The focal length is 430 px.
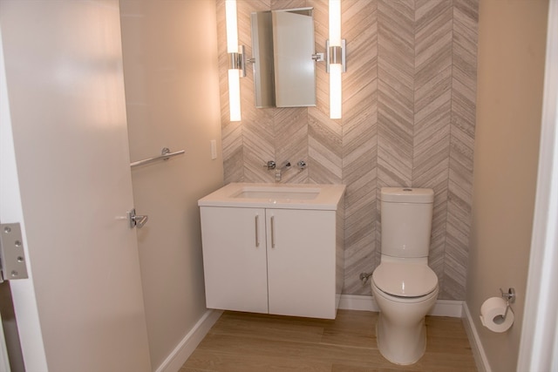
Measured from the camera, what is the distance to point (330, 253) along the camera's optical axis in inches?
94.1

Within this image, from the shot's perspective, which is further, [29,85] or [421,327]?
[421,327]

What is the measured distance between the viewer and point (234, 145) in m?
3.00

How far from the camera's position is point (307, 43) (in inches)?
108

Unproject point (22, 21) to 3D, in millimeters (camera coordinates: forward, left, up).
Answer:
(1078, 643, 412)

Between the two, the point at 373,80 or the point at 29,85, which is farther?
the point at 373,80

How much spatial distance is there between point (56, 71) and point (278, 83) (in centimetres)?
178

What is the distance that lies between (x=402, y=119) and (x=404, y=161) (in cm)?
27

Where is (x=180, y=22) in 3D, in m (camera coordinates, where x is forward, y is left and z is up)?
(2.37, 0.54, 0.90)

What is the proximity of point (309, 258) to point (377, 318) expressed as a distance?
0.78 meters

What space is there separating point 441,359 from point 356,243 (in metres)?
0.87

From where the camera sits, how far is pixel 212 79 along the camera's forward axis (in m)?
2.80

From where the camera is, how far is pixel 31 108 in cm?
110

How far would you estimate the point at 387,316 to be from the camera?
2.35 meters

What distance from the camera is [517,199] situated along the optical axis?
1.75m

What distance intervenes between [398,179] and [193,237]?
136 cm

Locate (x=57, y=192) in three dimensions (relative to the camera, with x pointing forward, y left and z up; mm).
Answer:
(1201, 619, -19)

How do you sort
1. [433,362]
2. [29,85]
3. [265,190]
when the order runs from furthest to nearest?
[265,190]
[433,362]
[29,85]

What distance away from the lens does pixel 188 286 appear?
254 centimetres

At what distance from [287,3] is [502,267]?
6.49ft

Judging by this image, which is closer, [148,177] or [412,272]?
[148,177]

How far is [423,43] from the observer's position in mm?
2631

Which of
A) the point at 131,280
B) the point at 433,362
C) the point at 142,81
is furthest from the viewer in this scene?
the point at 433,362
